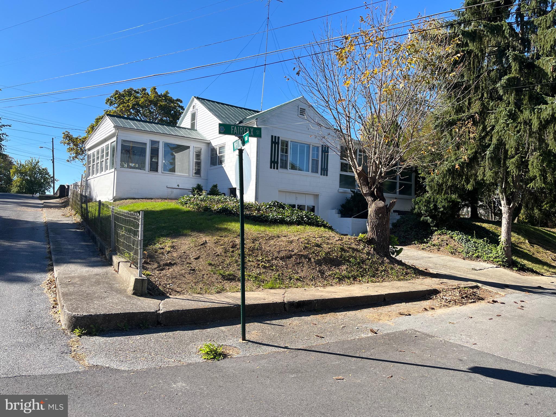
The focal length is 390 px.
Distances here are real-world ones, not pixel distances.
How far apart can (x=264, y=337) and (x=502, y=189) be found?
12.6 metres

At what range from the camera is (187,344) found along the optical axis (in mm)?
5004

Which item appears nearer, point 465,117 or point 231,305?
point 231,305

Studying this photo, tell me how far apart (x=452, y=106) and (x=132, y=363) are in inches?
543

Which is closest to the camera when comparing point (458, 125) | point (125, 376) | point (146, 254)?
point (125, 376)

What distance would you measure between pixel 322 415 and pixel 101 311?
3427 millimetres

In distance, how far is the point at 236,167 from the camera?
554 centimetres

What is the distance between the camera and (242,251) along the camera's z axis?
17.1 feet

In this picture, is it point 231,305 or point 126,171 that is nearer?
point 231,305

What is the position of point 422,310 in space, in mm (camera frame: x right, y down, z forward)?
(2787, 1956, 7582)

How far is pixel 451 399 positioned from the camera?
12.2 feet

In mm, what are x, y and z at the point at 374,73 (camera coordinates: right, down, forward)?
(2302, -3208, 9398)

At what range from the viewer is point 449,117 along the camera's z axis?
1401cm

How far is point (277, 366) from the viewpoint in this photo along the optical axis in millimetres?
4414

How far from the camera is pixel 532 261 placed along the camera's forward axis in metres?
16.7

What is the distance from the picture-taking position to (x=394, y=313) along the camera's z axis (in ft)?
23.8

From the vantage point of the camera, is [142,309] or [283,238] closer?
[142,309]

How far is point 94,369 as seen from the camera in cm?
407

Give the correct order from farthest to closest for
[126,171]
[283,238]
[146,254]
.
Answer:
[126,171] > [283,238] > [146,254]

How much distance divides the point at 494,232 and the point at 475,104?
22.6 ft

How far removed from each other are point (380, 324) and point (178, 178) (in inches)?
600

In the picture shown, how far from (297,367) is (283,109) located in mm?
16003

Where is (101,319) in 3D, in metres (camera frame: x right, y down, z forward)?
(-2.35, 1.47, 5.24)
